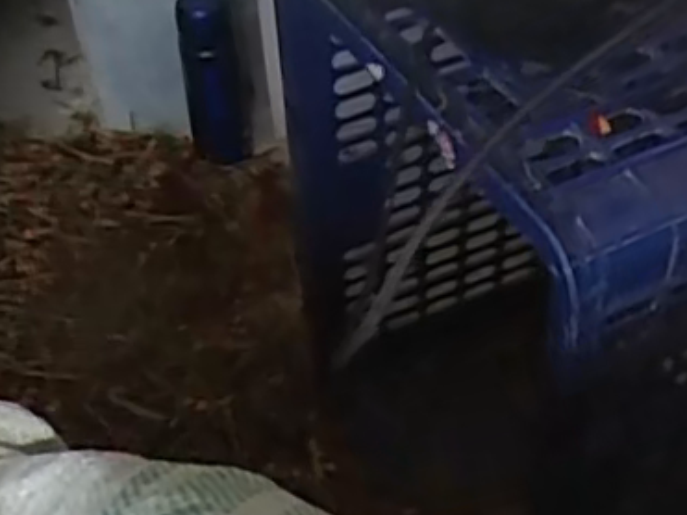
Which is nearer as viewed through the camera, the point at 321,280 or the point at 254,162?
the point at 321,280

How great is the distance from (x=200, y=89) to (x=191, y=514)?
94.0 cm

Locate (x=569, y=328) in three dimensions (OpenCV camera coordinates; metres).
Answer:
(0.112, 0.035, 0.534)

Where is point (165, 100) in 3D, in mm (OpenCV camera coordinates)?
(-227, -200, 1323)

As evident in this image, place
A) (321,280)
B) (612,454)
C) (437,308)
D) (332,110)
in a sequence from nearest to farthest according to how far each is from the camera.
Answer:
(612,454) < (332,110) < (321,280) < (437,308)

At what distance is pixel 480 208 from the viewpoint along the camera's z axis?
0.985 m

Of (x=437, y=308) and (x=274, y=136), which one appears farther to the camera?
(x=274, y=136)

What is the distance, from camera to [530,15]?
0.640 metres

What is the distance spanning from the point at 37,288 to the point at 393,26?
601mm

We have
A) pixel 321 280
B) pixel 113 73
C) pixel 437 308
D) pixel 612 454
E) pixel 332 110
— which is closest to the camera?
pixel 612 454

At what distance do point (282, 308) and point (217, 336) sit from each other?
0.091 metres

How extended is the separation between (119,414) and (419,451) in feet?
0.938

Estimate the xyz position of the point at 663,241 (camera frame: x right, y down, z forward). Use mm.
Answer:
(161, -8, 546)

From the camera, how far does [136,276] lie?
3.814ft

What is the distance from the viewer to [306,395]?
1.018 m

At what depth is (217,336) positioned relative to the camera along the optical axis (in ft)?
3.552

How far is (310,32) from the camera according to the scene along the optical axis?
0.824m

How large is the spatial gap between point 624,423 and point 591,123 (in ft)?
0.656

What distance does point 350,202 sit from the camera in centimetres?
91.7

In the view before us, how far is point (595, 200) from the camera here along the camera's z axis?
1.826 ft

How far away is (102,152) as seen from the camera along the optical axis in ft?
4.129

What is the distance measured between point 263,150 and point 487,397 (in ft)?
1.653

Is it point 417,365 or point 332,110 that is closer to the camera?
point 332,110
